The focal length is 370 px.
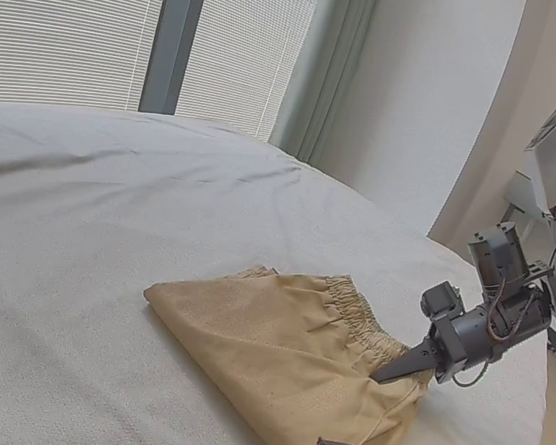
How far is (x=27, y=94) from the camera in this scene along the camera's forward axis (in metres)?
1.067

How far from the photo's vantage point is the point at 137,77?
4.654 ft

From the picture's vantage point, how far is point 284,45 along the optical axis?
1.850 m

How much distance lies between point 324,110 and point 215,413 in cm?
198.0

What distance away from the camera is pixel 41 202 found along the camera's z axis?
1.488ft

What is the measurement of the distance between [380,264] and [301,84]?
53.88 inches

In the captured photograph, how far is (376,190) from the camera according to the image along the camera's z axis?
2164mm

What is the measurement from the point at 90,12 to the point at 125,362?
52.36 inches

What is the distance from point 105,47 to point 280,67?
3.015 feet

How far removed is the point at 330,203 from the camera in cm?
106.9

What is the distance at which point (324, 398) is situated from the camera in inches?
11.92

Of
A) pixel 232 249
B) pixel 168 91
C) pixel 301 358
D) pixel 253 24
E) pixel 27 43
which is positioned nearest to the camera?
pixel 301 358

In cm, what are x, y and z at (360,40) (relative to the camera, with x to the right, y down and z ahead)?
(49.0, -97.6, 203.4)

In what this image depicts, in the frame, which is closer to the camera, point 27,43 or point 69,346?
point 69,346

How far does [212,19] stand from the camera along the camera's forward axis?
1.472 metres

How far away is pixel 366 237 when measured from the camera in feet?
2.979

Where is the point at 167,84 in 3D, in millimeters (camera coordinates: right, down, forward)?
(-413, -567, 1426)

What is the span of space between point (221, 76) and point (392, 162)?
1024 mm

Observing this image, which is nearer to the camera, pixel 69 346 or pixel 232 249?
pixel 69 346

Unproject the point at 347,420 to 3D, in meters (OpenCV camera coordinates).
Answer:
(0.065, 0.158, 0.291)

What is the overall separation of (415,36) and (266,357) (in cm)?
211.7

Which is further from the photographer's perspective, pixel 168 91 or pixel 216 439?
pixel 168 91

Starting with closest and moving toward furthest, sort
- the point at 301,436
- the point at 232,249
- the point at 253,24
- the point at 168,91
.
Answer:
1. the point at 301,436
2. the point at 232,249
3. the point at 168,91
4. the point at 253,24
